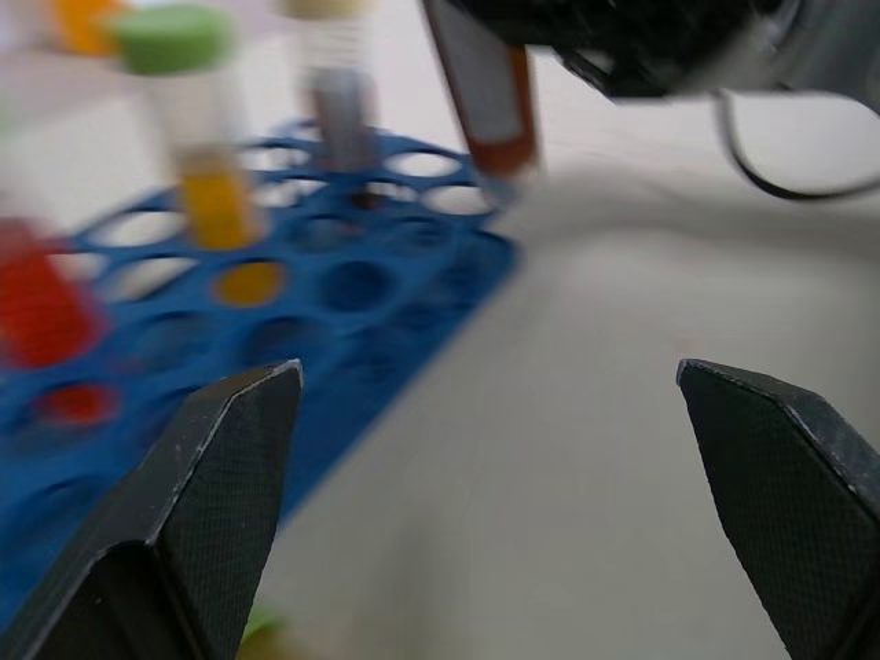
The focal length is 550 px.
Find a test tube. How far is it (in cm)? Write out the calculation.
Position in the image: (332, 26)
Opposite edges: (301, 87), (371, 84)
Apparent size = √((371 - 301)² + (87 - 84)²) = 70 px
Real size ≈ 2.9 cm
Depth = focal length × real size / apparent size = 550 × 2.9 / 70 = 22.8 cm
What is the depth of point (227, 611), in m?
0.067
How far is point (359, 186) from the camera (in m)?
0.244
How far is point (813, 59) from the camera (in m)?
0.216
